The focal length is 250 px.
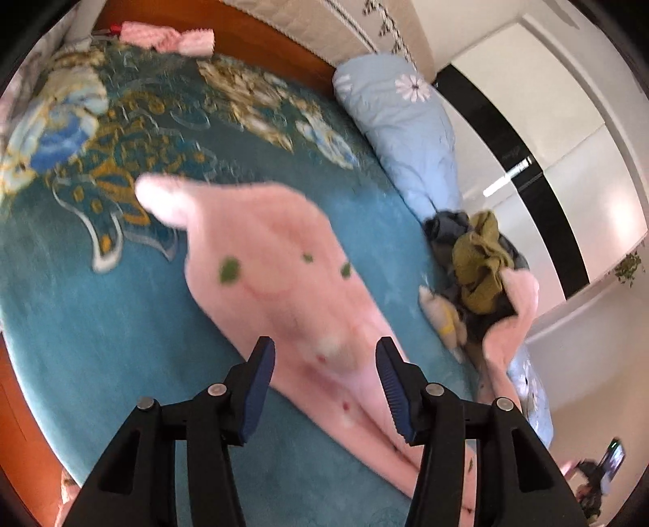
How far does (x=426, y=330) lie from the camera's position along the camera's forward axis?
1.140 feet

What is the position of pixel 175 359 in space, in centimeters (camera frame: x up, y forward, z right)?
(-4.3, 11.0, -7.8)

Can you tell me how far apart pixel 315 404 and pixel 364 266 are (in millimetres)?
194

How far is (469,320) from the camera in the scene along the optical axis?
421mm

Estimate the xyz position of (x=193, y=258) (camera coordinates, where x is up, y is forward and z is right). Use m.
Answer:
(0.011, 0.115, -0.066)

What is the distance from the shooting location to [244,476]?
0.100 m

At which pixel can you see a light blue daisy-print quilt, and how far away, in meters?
(410, 122), 0.647 meters

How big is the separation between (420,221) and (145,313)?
0.695m

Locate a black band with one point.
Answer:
(540, 195)

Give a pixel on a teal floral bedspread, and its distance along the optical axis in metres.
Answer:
(122,324), 0.096 metres

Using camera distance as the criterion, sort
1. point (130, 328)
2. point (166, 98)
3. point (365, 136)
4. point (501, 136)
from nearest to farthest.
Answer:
point (130, 328) < point (166, 98) < point (365, 136) < point (501, 136)

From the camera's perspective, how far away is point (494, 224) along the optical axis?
49.4cm

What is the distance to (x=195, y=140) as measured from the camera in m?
0.205

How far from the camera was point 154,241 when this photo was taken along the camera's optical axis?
131 millimetres

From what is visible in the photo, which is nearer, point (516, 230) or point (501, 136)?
point (501, 136)

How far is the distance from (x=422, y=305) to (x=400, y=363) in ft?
0.995

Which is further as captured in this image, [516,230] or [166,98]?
[516,230]

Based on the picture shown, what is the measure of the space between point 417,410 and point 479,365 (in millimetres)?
484

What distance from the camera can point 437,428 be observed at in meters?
0.057

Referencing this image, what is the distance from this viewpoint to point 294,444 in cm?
12.9
